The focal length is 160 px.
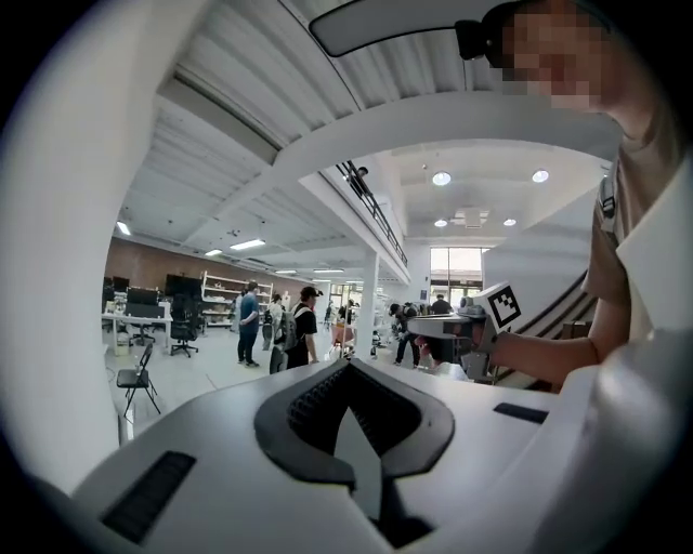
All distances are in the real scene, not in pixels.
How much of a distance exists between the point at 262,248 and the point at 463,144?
21.228 feet

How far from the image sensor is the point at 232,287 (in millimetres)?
5482

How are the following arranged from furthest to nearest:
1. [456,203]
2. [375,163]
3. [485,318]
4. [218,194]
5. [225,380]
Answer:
[456,203] > [375,163] > [225,380] > [218,194] > [485,318]

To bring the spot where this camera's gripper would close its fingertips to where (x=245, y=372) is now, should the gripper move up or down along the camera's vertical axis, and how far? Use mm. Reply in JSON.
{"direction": "down", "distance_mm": 1759}

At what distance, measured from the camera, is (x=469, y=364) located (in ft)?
0.762

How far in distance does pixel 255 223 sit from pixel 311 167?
2251mm

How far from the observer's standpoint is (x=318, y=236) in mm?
3461

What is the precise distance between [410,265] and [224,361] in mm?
8060

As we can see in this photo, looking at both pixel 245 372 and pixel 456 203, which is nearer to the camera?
pixel 245 372

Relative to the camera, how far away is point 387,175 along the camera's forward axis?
4418 mm

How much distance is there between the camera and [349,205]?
7.340 feet

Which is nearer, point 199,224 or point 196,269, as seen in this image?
point 199,224

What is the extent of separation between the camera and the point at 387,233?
4.760 m

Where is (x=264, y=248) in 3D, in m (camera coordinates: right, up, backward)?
(-2.419, 0.902, -4.491)

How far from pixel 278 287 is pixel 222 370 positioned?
4262 mm

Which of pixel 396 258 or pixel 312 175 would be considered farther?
pixel 396 258

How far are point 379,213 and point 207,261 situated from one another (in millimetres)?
5764

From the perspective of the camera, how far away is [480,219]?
17.850 ft

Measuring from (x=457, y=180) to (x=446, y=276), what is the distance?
440.3 centimetres

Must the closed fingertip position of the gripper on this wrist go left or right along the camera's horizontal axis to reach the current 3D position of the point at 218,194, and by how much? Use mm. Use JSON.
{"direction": "left", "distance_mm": 1885}

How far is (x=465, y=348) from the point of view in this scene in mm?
244

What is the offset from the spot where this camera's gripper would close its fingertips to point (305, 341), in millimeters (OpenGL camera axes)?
(-476, -669, -1669)

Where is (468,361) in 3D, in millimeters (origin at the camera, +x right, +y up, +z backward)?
(219, -150, -235)

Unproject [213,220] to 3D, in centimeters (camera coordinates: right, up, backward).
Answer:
(-234.4, 103.8, -232.8)

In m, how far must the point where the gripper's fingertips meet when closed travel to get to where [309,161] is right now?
1.494

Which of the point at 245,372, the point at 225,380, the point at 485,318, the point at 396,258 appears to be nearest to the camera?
the point at 485,318

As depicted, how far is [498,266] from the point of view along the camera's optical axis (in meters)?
1.533
